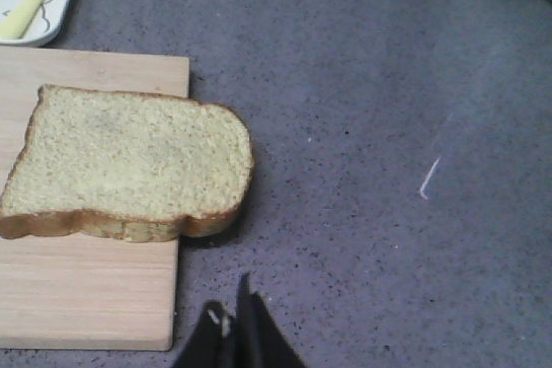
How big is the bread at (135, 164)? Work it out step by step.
Physical size ≈ 14.1 cm
Edge pixels: (16, 161), (252, 167)
Size in pixels = √((252 − 16)² + (167 − 161)²) = 236 px
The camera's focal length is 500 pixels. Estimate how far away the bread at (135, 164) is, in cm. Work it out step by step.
Distance from the camera = focal length × physical size ÷ size in pixels = 500 × 14.1 ÷ 236 = 29.9 cm
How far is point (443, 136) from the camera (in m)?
0.387
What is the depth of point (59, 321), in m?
0.254
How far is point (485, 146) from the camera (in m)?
0.383
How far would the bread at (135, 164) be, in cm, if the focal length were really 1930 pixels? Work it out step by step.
Distance from the camera = focal length × physical size ÷ size in pixels = 1930 × 14.1 ÷ 236 = 115.3 cm
